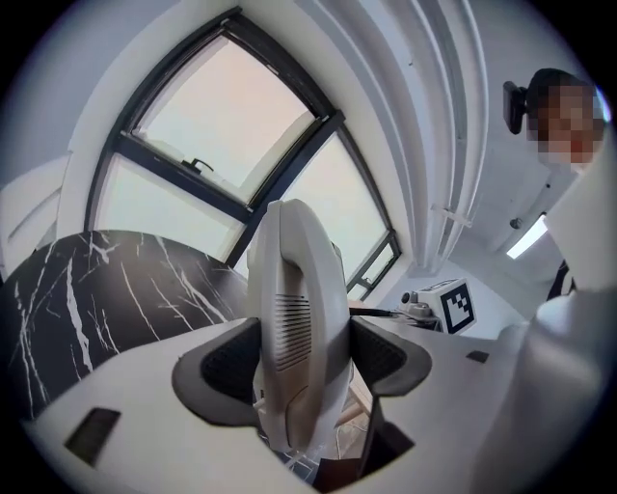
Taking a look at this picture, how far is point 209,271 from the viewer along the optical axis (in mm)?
469

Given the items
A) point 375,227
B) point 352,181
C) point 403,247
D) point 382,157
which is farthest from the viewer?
point 403,247

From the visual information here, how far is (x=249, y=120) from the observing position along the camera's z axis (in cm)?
61.9

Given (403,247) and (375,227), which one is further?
(403,247)

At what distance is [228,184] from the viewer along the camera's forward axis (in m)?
0.748

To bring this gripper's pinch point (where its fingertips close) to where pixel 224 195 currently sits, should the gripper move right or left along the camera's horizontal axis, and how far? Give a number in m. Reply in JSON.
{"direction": "left", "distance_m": 0.462}

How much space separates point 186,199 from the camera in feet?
2.085

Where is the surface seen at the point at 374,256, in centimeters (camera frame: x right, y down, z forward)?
(94.9, 13.3, 192.3)

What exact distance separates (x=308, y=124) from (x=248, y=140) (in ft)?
1.294

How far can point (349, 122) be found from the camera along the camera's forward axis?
0.772 metres

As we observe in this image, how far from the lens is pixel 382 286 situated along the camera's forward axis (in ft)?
8.102

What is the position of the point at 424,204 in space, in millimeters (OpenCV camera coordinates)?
(1241, -449, 1255)

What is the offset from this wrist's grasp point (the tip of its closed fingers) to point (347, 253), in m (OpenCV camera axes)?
(0.468, 0.024, 1.547)

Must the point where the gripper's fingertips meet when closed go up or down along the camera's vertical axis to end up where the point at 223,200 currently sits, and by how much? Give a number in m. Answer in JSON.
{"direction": "up", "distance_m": 0.310}

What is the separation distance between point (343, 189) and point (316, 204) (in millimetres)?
293

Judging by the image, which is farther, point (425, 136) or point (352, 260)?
point (352, 260)

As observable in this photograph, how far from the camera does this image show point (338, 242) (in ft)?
4.873

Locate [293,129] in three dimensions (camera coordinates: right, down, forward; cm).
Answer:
(-8.0, -72.0, 75.3)

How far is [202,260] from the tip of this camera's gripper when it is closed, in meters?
0.551

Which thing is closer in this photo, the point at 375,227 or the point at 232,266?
the point at 232,266

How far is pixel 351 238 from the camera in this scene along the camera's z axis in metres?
1.568

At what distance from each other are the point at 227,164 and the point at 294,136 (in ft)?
1.446

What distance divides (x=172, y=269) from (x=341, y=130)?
119.9 cm

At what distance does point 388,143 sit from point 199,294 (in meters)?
1.208

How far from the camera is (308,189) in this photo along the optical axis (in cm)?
102.4

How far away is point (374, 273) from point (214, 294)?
98.15 inches

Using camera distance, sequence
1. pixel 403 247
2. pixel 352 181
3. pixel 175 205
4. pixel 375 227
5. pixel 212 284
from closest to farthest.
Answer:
pixel 212 284 → pixel 175 205 → pixel 352 181 → pixel 375 227 → pixel 403 247
